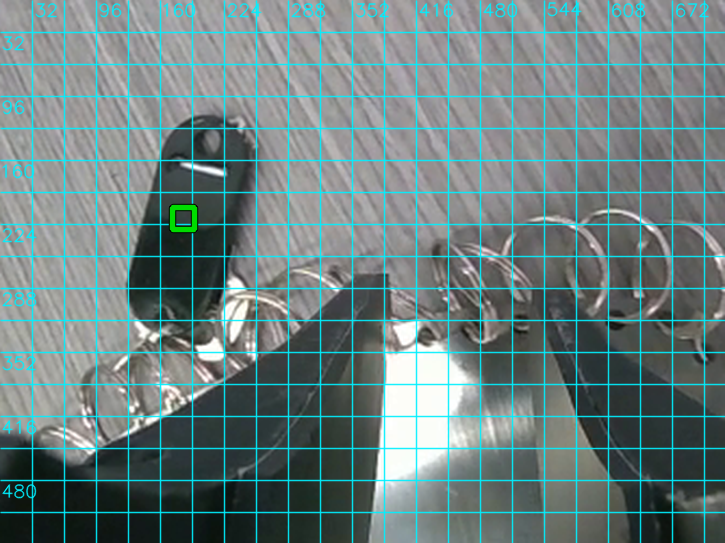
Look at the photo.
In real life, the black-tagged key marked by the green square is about 4.7 centimeters long.
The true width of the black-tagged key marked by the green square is 2.1 centimeters.
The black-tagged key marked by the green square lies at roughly 18.4 centimeters from the camera.
